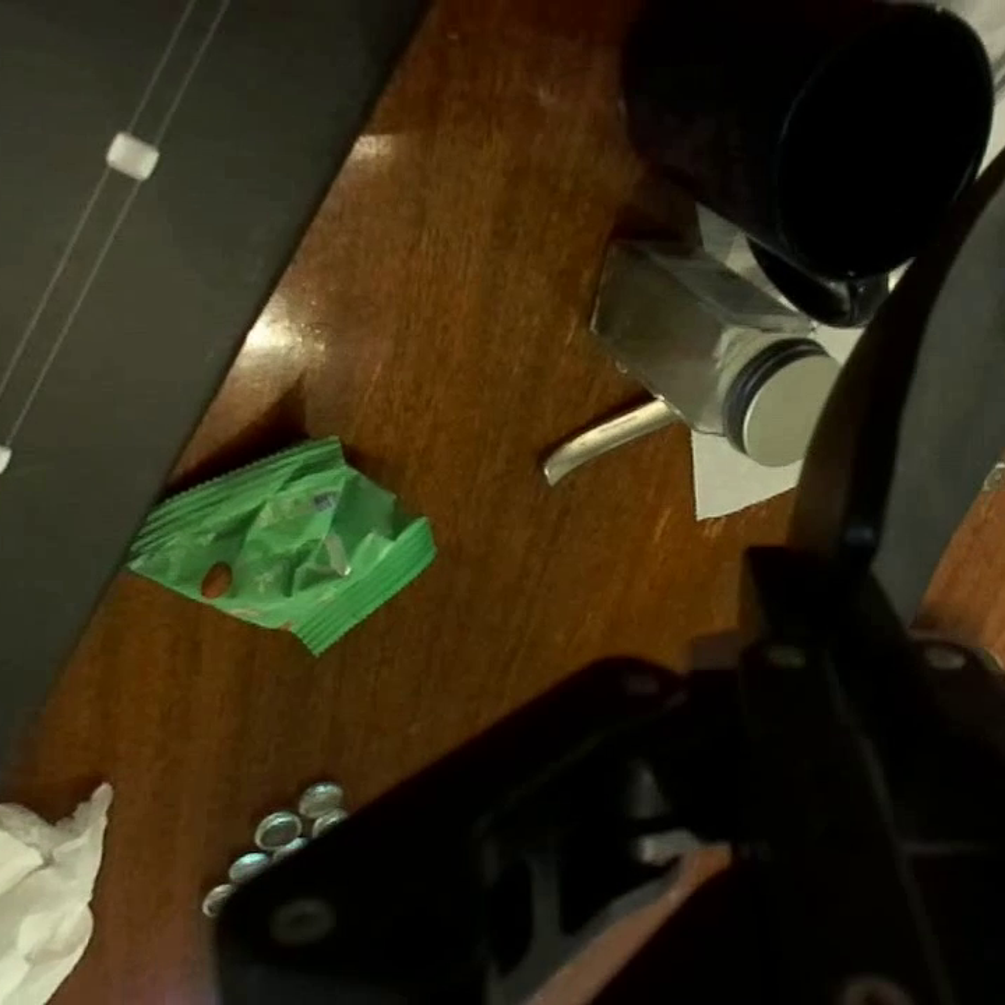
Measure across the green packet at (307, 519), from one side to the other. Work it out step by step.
Physical size ≈ 6.9 cm
Edges: (225, 611), (353, 469)
Apparent size = √((353 − 225)² + (611 − 469)²) = 191 px
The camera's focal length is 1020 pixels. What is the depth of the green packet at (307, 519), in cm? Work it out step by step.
Distance from the camera = focal length × physical size / apparent size = 1020 × 6.9 / 191 = 36.8 cm
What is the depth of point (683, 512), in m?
0.491
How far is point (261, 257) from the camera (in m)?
0.263
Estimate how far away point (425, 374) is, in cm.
38.0
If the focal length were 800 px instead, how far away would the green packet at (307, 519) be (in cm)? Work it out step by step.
Distance from the camera = focal length × physical size / apparent size = 800 × 6.9 / 191 = 28.9 cm
